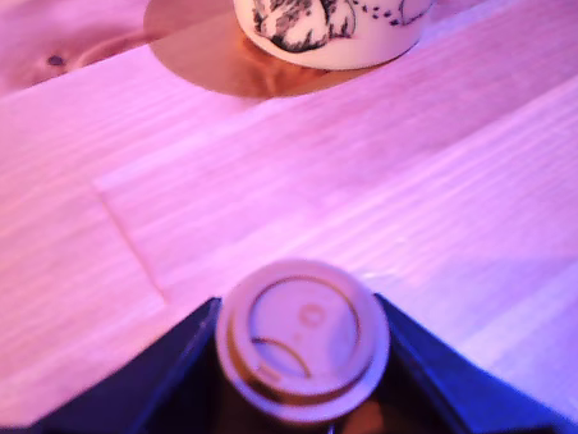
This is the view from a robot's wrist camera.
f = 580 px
Prompt: From where this photo was taken, how far away is the spot at [32, 256]? Answer in a sentence.
Response: The camera's distance to the spot at [32, 256] comes out to 14.7 cm.

Prompt: Could you figure out which of the wooden worktop @ [12, 196] and the coffee capsule @ [303, 342] is farther away? Answer in a sentence.
Response: Given the wooden worktop @ [12, 196] and the coffee capsule @ [303, 342], the farther one from the lens is the wooden worktop.

Prompt: what depth is the spot at [494, 40] at
Answer in a sentence.
Response: The camera's distance to the spot at [494, 40] comes out to 20.5 cm.

Prompt: How far is the spot at [223, 287] located from the spot at [155, 420]? Answer in a sentence.
Response: The spot at [223, 287] and the spot at [155, 420] sit about 6.1 cm from each other.

Prompt: Please report the distance between the lens and the spot at [148, 298]. Answer in a sentence.
Response: The camera's distance to the spot at [148, 298] comes out to 14.1 cm.

Prompt: If I drew a straight line from the wooden worktop @ [12, 196] to the coffee capsule @ [303, 342], how long would it be? Answer in a sentence.
Response: As the crow flies, the wooden worktop @ [12, 196] to the coffee capsule @ [303, 342] is 9.9 cm.

